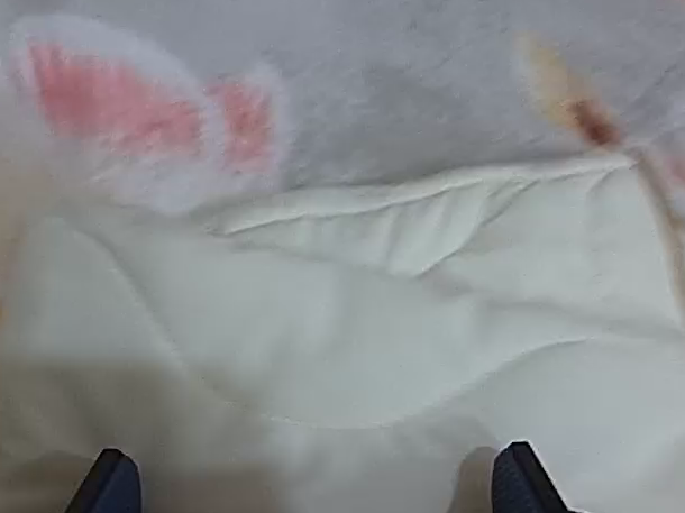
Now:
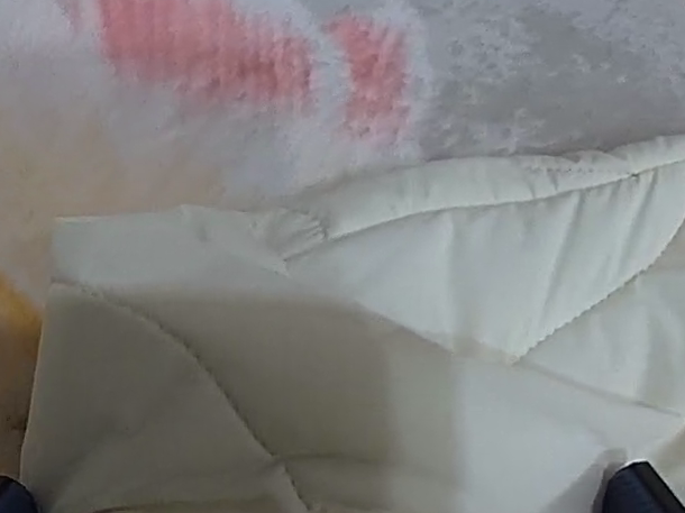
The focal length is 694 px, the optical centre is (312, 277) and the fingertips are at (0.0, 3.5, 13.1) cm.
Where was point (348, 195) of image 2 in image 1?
[233, 212]
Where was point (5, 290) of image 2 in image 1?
out of view
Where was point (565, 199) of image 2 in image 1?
[389, 209]
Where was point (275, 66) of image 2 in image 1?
[172, 123]
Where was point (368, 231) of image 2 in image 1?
[249, 230]
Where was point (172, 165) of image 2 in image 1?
[100, 199]
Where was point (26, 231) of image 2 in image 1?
out of view
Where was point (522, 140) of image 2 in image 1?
[358, 174]
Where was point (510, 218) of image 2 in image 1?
[349, 222]
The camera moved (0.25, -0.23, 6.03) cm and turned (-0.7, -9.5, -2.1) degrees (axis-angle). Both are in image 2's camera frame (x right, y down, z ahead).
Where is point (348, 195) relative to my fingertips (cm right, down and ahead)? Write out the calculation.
Same point in image 1: (233, 212)
Lens distortion: small
Without the rotation = (233, 212) rotated by (0.7, 9.5, 2.1) degrees = (351, 203)
Shift in y = 203 - 195 = 8 px, too small to triangulate
Estimated depth ≈ 14.3 cm
Right of the camera = (x - centre x) × depth / focal length = (348 - 312) × 14.3 / 694 = 0.7 cm
Down from the camera = (y - centre y) × depth / focal length = (195 - 277) × 14.3 / 694 = -1.7 cm
From the fingertips = (right, down, depth) - fingertips = (0.7, -1.7, 14.3) - (0.0, 3.5, 13.1) = (0.7, -5.2, 1.2) cm
Between the fingers? no
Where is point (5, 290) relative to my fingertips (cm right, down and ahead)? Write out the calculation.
Same point in image 1: out of view, so can't triangulate
Estimated depth ≈ 13.9 cm
Right of the camera ≈ -6.6 cm
Down from the camera ≈ 0.3 cm
From the fingertips = (right, down, depth) - fingertips = (-6.6, 0.3, 13.9) - (0.0, 3.5, 13.1) = (-6.6, -3.2, 0.8) cm
Between the fingers? no
